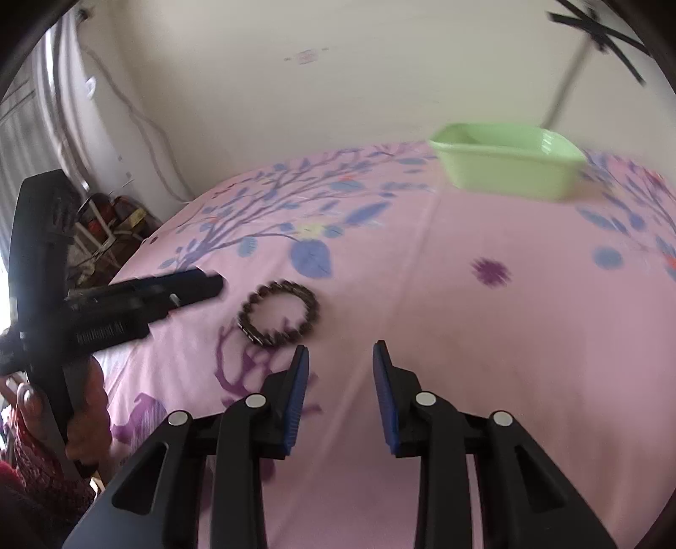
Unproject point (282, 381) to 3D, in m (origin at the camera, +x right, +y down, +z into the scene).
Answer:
(-0.021, 0.034, 0.089)

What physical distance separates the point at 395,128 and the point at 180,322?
43.1 cm

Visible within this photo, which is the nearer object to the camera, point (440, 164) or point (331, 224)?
point (331, 224)

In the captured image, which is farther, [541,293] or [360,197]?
[360,197]

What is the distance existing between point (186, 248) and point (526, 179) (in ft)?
1.49

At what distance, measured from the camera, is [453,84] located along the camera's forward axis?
0.28 meters

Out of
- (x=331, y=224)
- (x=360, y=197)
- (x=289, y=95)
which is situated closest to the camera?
(x=331, y=224)

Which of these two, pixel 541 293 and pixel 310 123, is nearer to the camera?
pixel 541 293

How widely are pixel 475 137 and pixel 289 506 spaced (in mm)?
447

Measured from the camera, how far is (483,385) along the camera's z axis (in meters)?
0.11

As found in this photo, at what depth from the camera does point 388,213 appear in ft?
0.79

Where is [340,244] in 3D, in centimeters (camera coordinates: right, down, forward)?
(0.1, -3.9, 22.7)

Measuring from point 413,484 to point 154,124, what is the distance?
93.7 cm

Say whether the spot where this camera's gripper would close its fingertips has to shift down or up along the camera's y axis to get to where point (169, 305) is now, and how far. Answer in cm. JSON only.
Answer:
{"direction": "up", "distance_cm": 2.6}

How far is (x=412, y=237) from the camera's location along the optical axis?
0.669 feet

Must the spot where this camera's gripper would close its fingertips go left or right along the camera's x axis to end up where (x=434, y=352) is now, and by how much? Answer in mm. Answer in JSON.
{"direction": "right", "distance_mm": 50}

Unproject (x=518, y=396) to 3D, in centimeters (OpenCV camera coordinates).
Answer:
(8.6, 5.2, 9.6)

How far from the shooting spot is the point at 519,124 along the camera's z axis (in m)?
0.24

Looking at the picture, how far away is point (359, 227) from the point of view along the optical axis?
237 millimetres

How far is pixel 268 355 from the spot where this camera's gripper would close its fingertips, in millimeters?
58

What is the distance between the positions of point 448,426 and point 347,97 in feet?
1.57

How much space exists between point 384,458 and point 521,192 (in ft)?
0.85

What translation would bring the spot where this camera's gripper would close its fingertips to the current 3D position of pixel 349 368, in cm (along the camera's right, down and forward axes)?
(0.5, 0.8, 1.0)

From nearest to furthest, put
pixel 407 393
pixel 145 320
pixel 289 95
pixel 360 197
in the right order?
pixel 407 393
pixel 145 320
pixel 360 197
pixel 289 95

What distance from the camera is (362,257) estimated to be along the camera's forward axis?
0.670ft

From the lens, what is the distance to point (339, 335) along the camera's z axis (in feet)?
0.52

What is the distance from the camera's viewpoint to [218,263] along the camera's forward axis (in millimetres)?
277
